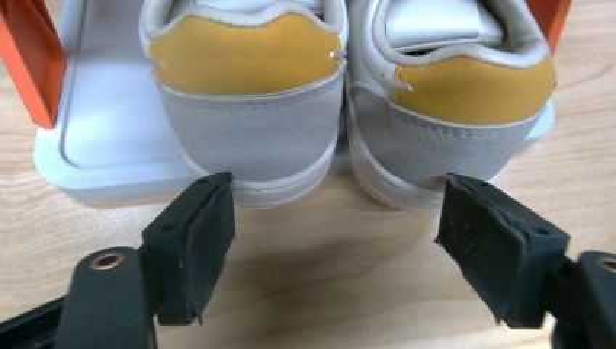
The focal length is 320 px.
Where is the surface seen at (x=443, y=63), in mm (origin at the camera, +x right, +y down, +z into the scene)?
(31, -26, 72)

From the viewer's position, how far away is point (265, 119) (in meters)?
0.079

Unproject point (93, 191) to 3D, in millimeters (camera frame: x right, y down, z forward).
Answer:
(-86, 7, 126)

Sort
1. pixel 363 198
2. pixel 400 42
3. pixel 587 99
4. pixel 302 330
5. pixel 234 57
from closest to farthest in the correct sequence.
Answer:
pixel 234 57 < pixel 400 42 < pixel 302 330 < pixel 363 198 < pixel 587 99

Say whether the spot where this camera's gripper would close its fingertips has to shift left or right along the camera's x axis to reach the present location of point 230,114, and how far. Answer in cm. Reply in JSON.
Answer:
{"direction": "left", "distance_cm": 2.9}

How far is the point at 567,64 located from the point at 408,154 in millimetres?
177

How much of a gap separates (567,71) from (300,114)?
7.87 inches

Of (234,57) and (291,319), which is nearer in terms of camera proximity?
(234,57)

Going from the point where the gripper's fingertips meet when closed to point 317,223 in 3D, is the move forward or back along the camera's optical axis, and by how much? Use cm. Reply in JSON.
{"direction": "forward", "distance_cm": 2.3}

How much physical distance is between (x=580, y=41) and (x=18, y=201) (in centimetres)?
32.1

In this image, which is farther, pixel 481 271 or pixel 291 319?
pixel 291 319

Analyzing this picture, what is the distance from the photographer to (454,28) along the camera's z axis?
0.300ft

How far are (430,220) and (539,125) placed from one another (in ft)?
0.249

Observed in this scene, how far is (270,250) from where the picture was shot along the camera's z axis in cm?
13.0

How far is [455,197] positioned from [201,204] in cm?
6.7

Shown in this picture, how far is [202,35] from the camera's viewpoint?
0.208ft

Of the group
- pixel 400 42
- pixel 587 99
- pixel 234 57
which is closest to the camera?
pixel 234 57

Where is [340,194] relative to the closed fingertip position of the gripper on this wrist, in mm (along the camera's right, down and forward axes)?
(5, 1, 30)

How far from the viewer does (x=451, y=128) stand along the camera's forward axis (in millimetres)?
82

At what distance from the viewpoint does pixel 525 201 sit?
0.150m

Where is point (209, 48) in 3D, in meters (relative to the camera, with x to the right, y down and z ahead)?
(-0.020, -0.026, 0.065)

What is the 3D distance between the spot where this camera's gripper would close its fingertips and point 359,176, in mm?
11

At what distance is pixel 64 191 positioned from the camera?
12.6 cm

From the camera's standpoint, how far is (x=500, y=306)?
0.235 feet

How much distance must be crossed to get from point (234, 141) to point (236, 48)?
27mm

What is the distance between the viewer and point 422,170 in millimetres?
95

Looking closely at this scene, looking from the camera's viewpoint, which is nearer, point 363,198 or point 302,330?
point 302,330
